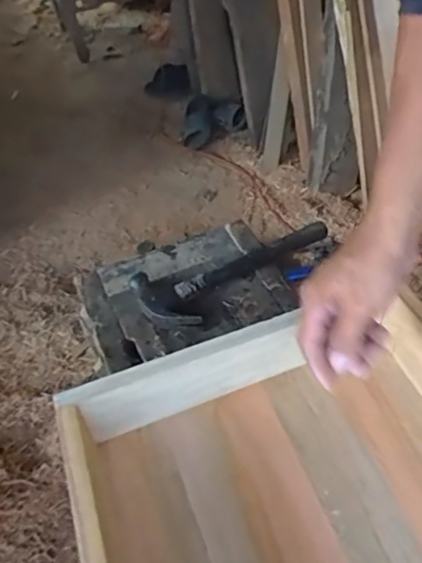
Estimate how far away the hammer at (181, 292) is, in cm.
72.9
